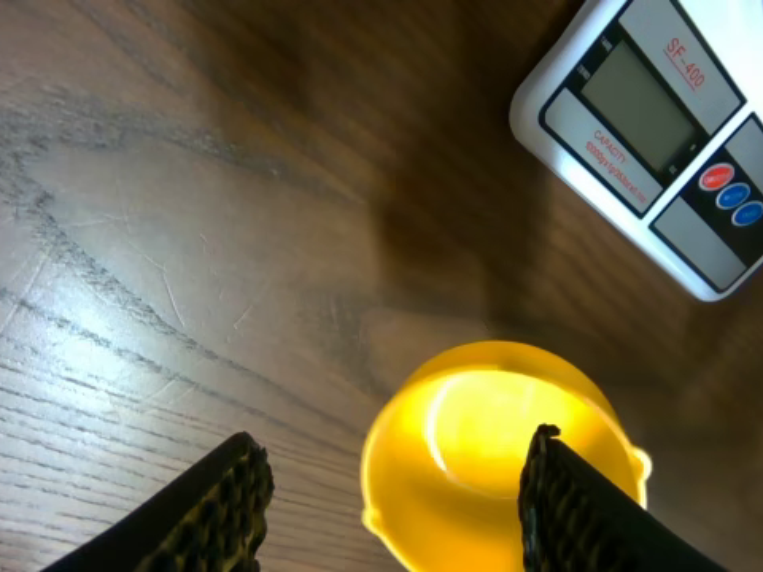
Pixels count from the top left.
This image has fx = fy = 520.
Query: To line up with the scale at pixel (666, 116), does the gripper go right or left?
Result: right
Query: To end up at the yellow scoop at pixel (453, 428), should the scale at pixel (666, 116) be nudged left or right?
Result: left
Query: Please state whether the scale at pixel (666, 116) is down or up from the yellow scoop at pixel (453, 428) in the image frame.
Result: up
